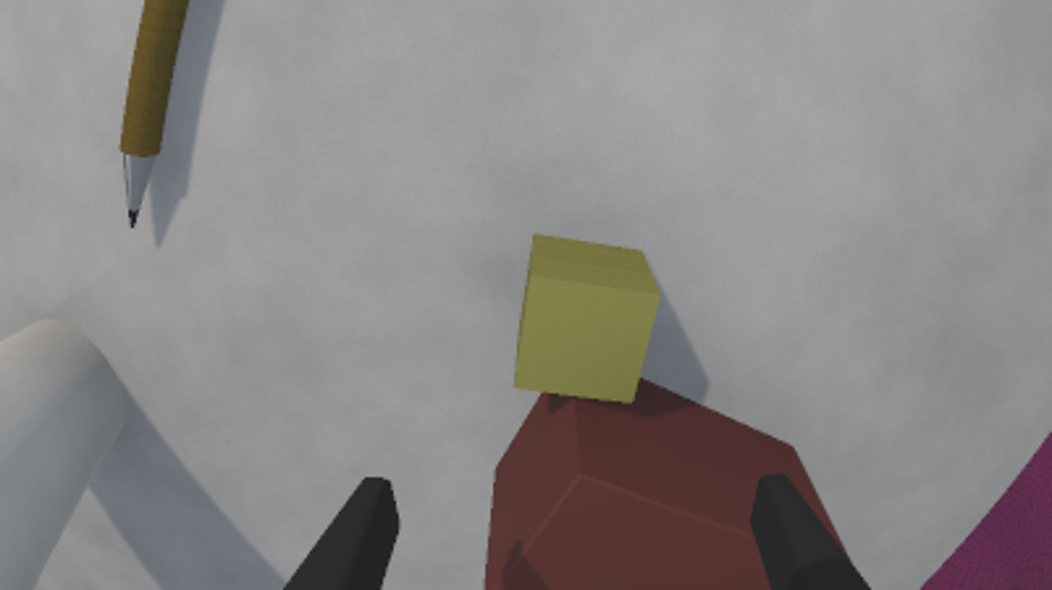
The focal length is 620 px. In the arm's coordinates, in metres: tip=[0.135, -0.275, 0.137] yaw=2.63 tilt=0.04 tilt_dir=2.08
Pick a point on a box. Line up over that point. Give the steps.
Box: pixel (638, 525)
Spot straight below the gripper: (566, 360)
Gap right in the picture ≈ 0.017 m
Gap up in the picture ≈ -0.033 m
Picture right, in the arm's axes = (cos(yaw), sin(yaw)) = (cos(2.63), sin(2.63)) = (-0.872, 0.490)
Picture up, in the arm's axes = (-sin(yaw), cos(yaw)) = (-0.490, -0.872)
Move = gap right × picture right + gap up × picture up = 0.017 × (-0.872, 0.490) + (-0.033) × (-0.490, -0.872) = (0.001, 0.037) m
New position = tip + move = (0.135, -0.275) + (0.001, 0.037) = (0.136, -0.238) m
Length of the move = √(0.001² + 0.037²) = 0.037 m
Lined up before the move (within 0.02 m)? 0.037 ≥ 0.02, so no
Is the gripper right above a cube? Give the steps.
Cube: pixel (586, 318)
Spot straight below the gripper: (566, 360)
Gap right in the picture ≈ 0.006 m
Gap up in the picture ≈ 0.012 m
Picture right, in the arm's axes = (cos(yaw), sin(yaw)) = (cos(2.63), sin(2.63)) = (-0.872, 0.490)
Picture up, in the arm's axes = (-sin(yaw), cos(yaw)) = (-0.490, -0.872)
Move = gap right × picture right + gap up × picture up = 0.006 × (-0.872, 0.490) + 0.012 × (-0.490, -0.872) = (-0.011, -0.008) m
New position = tip + move = (0.135, -0.275) + (-0.011, -0.008) = (0.124, -0.283) m
Length of the move = √((-0.011)² + (-0.008)²) = 0.014 m
Lined up (within 0.02 m)? 0.014 < 0.02, so yes
